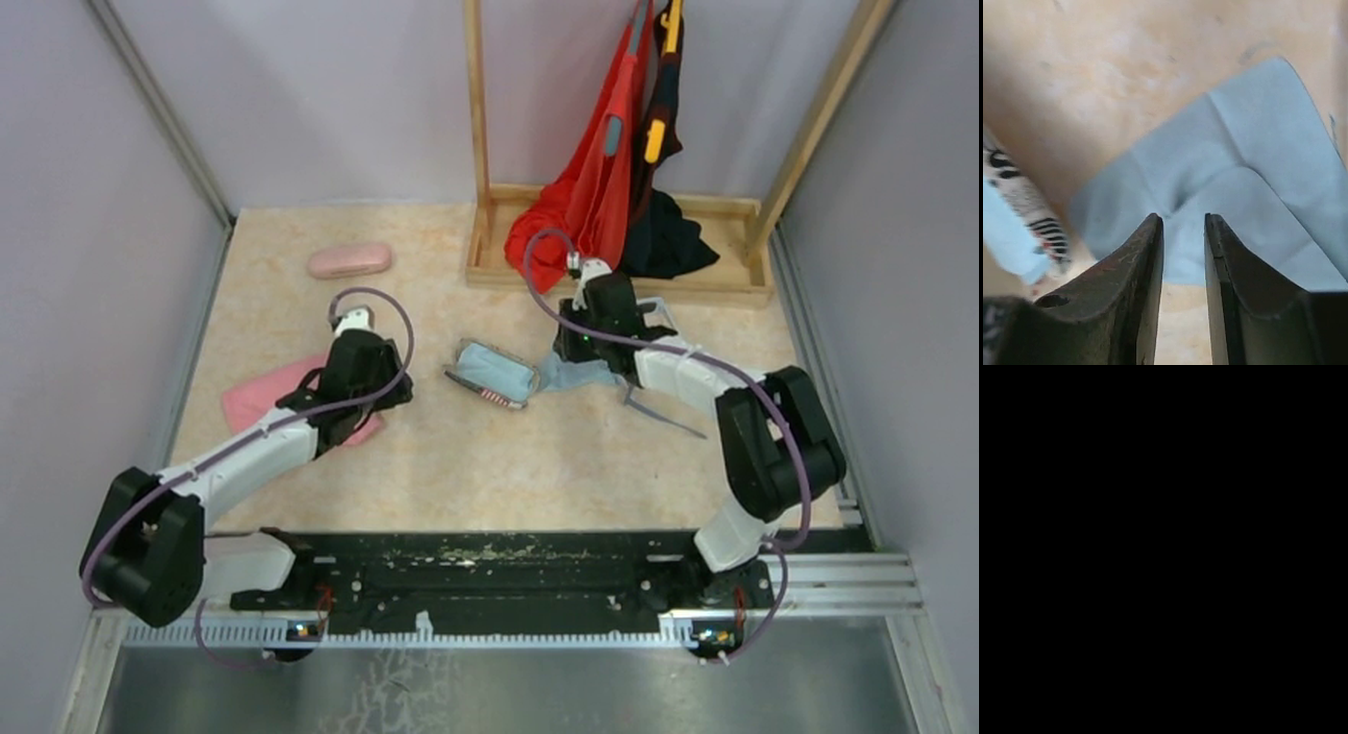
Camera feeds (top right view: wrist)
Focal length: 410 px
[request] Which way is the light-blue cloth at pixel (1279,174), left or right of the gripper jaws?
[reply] right
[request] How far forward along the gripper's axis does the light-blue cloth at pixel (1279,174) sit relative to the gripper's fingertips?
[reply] 3.8 centimetres
